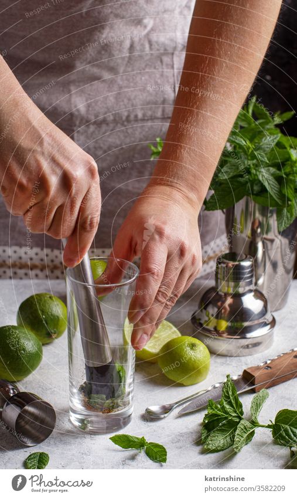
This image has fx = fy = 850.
- Determine the distance from the halved lime located at 154,341 to the mint sprig located at 141,445. Measure in cm. Round it.
- 13 cm
- How far into the scene is the green lime located at 43,316, counting from the camera (cm)? Round it.
- 79 cm
- How far is the stainless steel cocktail shaker located at 234,311 from me, looking through this camera (cm)? Round it.
- 79 cm
- The whole lime located at 185,360 is how far from the camera (cm)? Round it.
- 73 cm
- From this vantage point, how far off is pixel 201,104 (cm)? Round it.
- 75 cm
- Would you say the mint sprig located at 141,445 or the halved lime located at 154,341 is farther from the camera?
- the halved lime
- Distance of the whole lime located at 185,360 relative to pixel 201,104 (cm)? Round it.
- 22 cm
- How far is pixel 36,378 from me, looking through this camera (cm)? Round it.
- 75 cm
